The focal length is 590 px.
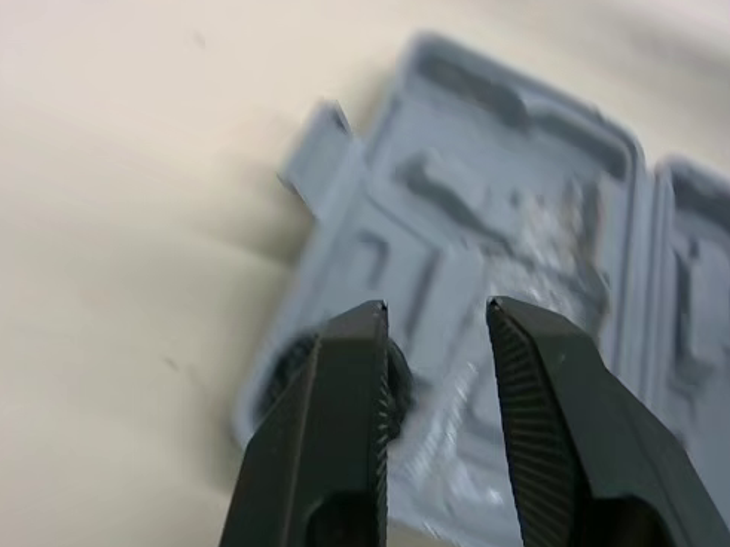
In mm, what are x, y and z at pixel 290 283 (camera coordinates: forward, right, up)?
(193, -24, -3)

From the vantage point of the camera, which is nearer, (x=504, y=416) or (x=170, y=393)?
(x=504, y=416)

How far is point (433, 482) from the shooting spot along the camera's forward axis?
183mm

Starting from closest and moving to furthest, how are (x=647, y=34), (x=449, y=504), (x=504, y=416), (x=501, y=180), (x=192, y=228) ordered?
(x=504, y=416) → (x=449, y=504) → (x=192, y=228) → (x=501, y=180) → (x=647, y=34)

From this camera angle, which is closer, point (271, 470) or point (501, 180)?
point (271, 470)

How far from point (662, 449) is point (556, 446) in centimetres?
1.1

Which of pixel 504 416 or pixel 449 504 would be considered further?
pixel 449 504

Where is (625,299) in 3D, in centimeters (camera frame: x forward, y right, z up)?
(22.8, 10.3, -1.0)

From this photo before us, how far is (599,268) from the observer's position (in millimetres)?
235

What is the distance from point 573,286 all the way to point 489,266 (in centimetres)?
3.7

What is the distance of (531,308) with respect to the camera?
91mm

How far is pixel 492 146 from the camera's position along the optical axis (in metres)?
0.260

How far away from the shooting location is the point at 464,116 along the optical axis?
0.863ft

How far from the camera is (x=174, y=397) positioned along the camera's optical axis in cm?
18.2

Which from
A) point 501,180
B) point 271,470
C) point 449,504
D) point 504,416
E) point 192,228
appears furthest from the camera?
point 501,180

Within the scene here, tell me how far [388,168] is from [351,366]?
17.0cm

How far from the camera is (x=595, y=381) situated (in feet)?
0.225

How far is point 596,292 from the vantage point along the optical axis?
9.11 inches

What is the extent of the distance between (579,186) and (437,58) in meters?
0.087

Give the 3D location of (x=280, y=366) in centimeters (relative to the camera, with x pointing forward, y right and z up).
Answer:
(18.0, -2.6, -2.8)

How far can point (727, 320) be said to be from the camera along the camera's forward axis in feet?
0.764

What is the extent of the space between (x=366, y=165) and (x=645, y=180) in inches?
5.24

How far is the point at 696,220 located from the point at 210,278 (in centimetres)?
21.9
